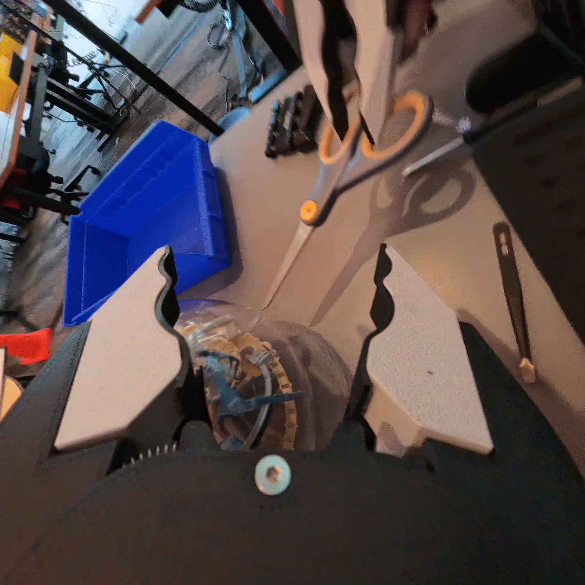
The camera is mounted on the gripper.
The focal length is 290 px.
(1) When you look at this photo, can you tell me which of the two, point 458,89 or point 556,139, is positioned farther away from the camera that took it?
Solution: point 458,89
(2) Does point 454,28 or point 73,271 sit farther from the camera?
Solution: point 73,271
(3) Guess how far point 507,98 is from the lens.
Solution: 24.7 cm
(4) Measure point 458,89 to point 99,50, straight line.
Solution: 391.8 cm
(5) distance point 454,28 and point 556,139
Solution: 17.1 cm
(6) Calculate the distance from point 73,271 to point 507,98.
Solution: 61.6 cm
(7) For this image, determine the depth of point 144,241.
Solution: 53.1 cm
